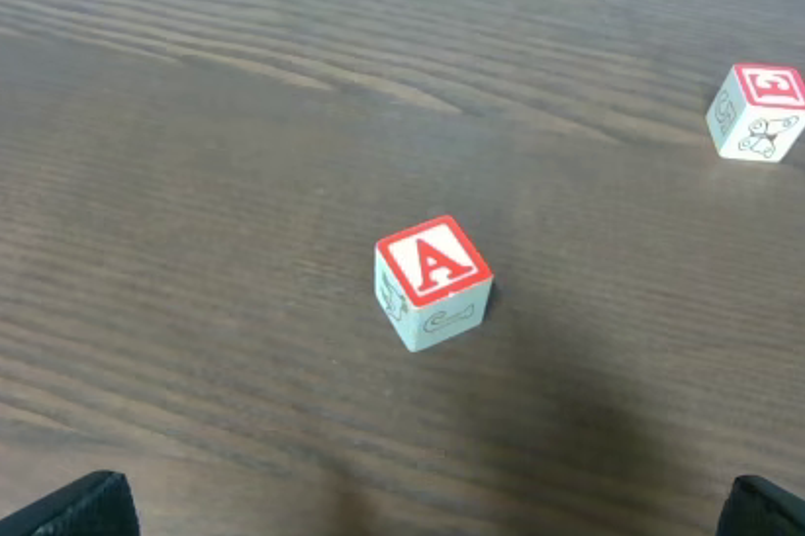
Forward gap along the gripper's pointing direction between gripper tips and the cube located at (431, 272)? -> ~11.6 cm
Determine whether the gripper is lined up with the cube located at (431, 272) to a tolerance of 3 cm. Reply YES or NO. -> YES
